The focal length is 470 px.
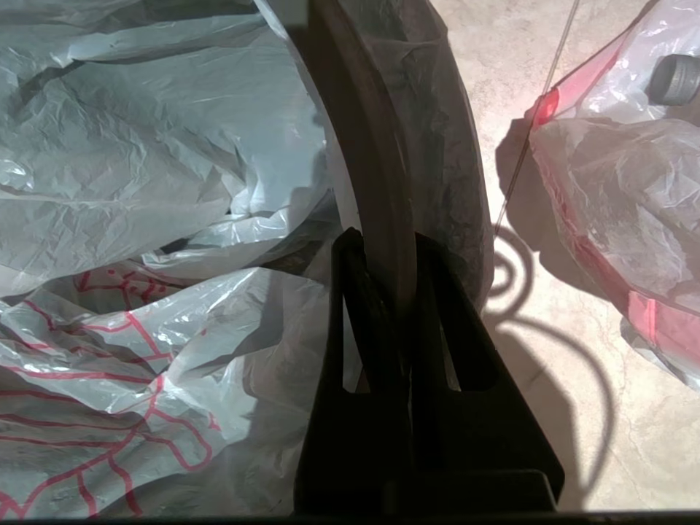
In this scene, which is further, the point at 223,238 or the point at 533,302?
the point at 533,302

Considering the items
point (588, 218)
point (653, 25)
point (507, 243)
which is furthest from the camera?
point (507, 243)

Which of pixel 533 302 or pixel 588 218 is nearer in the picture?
pixel 588 218

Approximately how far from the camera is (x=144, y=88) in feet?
0.760

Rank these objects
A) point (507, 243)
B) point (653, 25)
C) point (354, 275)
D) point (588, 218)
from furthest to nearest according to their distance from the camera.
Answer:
point (507, 243) > point (653, 25) > point (588, 218) > point (354, 275)

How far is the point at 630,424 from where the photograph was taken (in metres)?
0.385

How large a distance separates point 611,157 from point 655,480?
0.343 meters

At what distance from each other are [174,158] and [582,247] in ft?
0.669

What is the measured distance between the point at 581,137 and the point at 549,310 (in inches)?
7.23

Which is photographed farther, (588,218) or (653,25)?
(653,25)

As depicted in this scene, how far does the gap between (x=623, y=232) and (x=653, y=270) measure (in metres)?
0.019

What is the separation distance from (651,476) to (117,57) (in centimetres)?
49.6

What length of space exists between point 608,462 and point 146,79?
0.448 m

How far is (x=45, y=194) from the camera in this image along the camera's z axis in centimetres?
22.7

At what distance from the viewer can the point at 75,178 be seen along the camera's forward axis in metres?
0.231

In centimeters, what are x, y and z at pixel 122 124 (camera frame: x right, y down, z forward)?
(-11.5, -7.0, 23.5)

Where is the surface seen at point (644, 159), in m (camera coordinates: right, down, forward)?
(0.110, -0.039, 0.171)

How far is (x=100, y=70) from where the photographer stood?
230mm

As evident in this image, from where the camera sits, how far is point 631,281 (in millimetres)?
177

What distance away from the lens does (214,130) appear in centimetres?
23.4

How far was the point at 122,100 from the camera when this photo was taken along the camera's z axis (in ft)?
0.767

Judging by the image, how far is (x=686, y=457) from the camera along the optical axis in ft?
1.263

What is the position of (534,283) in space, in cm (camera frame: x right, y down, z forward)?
(14.7, 1.6, 37.0)
